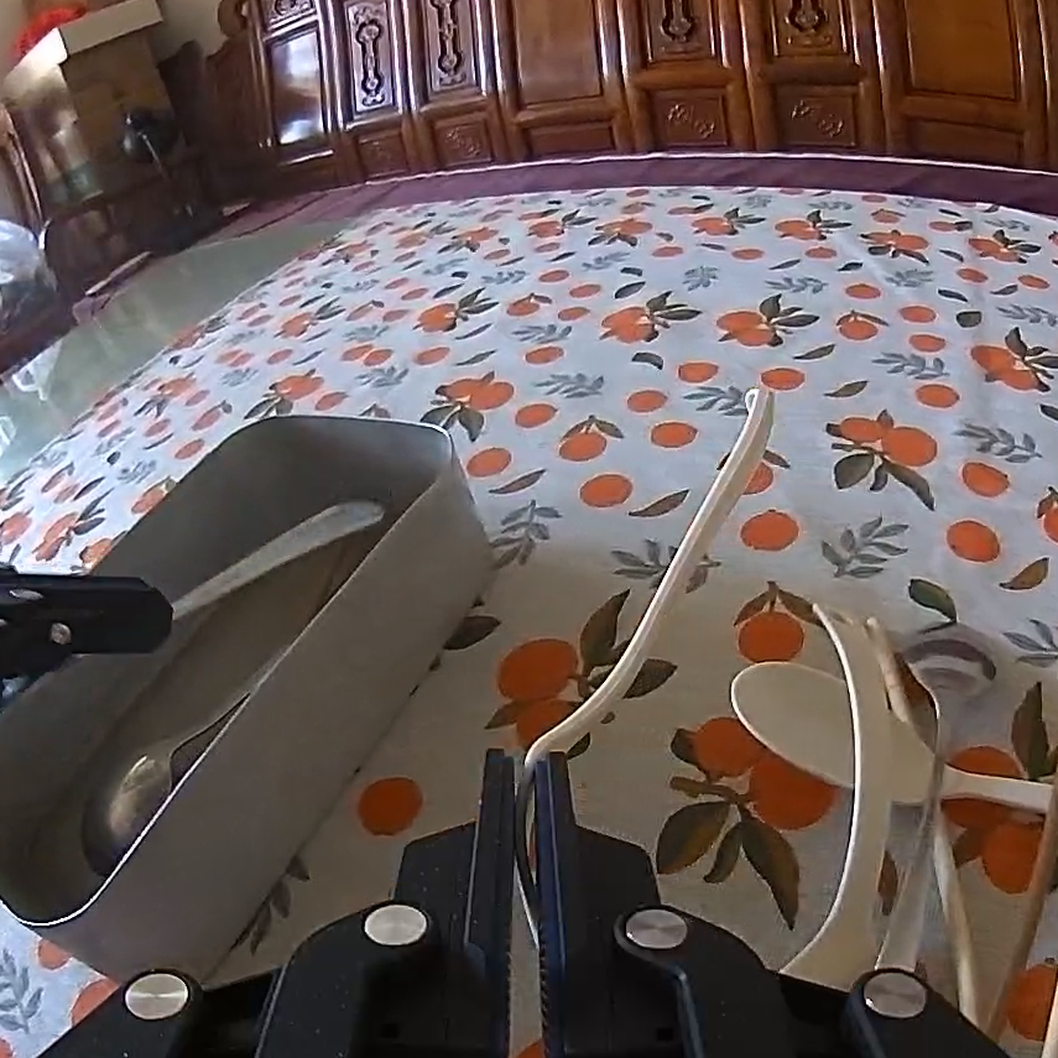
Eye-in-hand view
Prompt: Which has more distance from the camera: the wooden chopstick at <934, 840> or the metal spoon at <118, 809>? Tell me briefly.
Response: the metal spoon

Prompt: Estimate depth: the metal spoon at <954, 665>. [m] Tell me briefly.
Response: 0.204 m or so.

